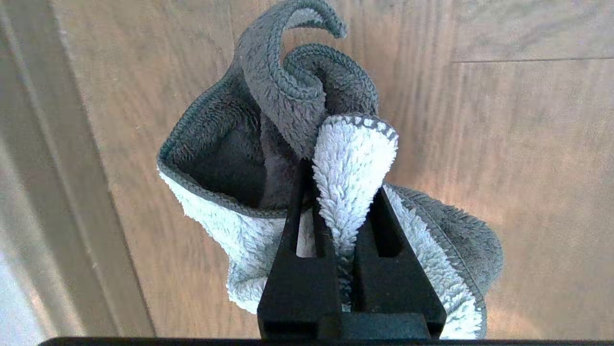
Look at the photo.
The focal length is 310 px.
Question: What's the depth of the surface at (x=143, y=149) in this frame? In mm, please. A rough figure will do.
Answer: 220 millimeters

Question: Would you say the surface at (x=548, y=38) lies more than 83 millimeters from where the camera is?
Answer: yes

Question: Am I right that the surface at (x=535, y=93) is closer to the camera than the surface at (x=173, y=203), or not?
Answer: yes

